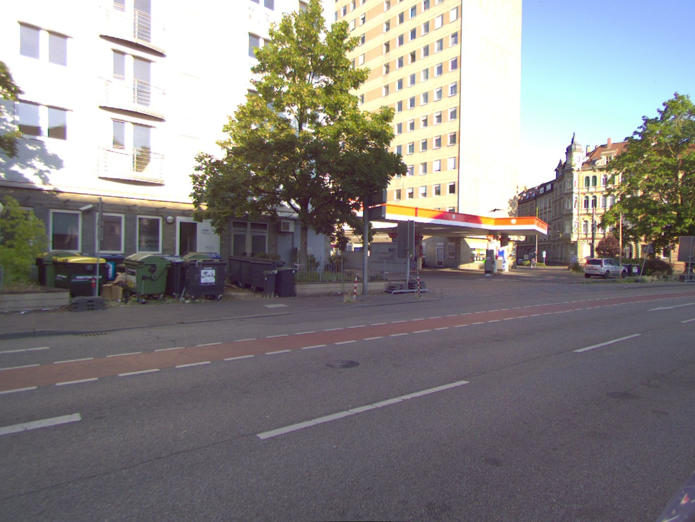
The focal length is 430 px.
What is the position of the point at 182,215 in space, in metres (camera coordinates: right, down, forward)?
(-7.54, -2.04, 20.05)

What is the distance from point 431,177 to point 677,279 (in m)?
26.7

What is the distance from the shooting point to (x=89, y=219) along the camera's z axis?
58.0 ft

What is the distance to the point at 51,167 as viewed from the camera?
1690cm

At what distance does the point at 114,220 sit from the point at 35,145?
369 centimetres

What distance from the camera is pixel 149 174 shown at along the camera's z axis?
19.1 meters

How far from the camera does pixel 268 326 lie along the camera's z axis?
9973 millimetres

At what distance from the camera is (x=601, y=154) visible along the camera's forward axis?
75.9 meters

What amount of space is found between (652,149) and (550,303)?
32.2m

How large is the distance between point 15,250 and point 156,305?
15.0 ft

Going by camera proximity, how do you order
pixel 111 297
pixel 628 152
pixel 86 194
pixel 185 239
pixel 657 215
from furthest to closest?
1. pixel 628 152
2. pixel 657 215
3. pixel 185 239
4. pixel 86 194
5. pixel 111 297

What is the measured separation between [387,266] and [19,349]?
15683 mm

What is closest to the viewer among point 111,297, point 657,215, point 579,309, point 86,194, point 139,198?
point 579,309

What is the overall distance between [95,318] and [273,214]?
33.5ft

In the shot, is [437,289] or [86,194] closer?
[86,194]

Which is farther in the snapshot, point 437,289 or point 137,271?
point 437,289

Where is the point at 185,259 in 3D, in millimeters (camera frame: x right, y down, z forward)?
(-5230, -49, 14175)

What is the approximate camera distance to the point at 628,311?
12.7 m

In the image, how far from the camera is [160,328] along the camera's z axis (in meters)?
10.1

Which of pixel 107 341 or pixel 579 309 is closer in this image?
pixel 107 341

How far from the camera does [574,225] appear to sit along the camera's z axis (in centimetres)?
7581

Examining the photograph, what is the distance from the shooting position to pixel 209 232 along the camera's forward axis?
20842mm

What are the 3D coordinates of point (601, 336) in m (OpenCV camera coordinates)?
(5.11, 1.45, 8.49)
